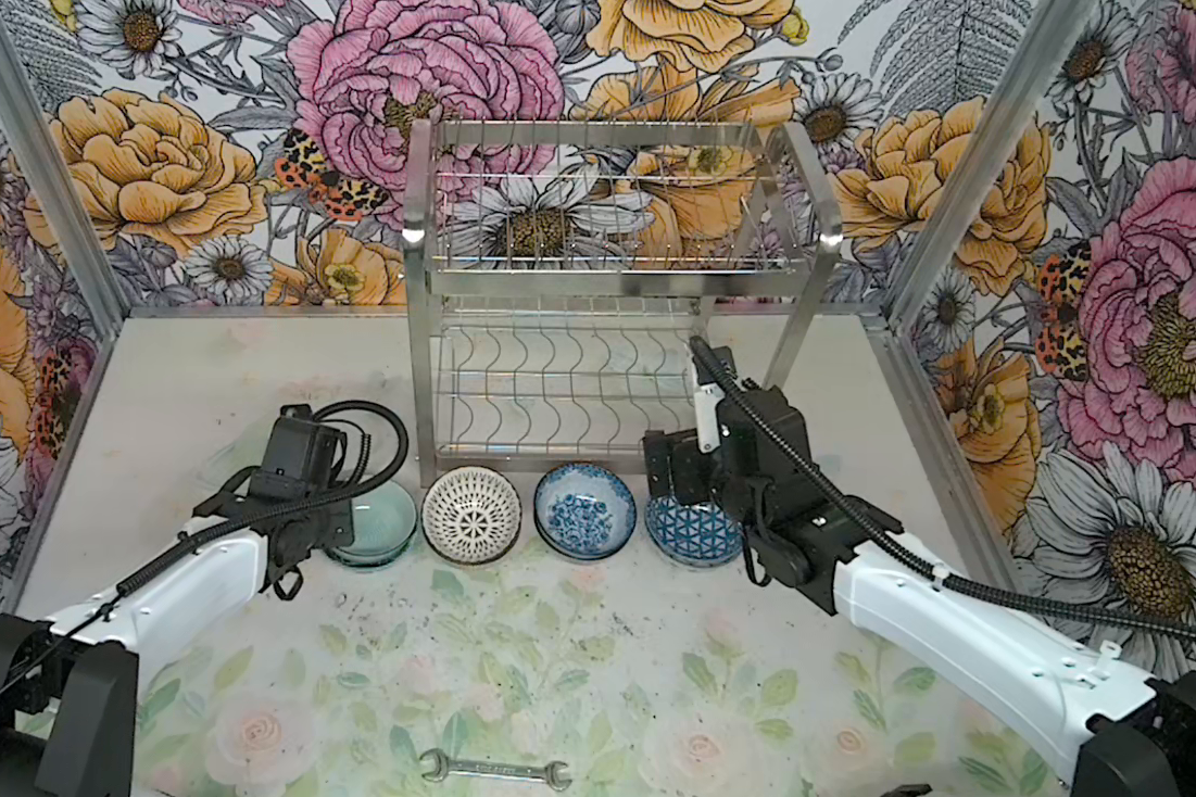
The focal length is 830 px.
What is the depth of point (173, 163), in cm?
106.4
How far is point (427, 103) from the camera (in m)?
1.01
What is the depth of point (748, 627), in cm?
92.3
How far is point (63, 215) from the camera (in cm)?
108.4
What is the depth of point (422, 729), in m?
0.85
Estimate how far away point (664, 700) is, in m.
0.88
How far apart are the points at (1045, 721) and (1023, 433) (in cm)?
66.5
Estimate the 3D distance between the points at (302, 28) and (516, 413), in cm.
52.6
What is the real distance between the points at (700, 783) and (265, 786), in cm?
43.0
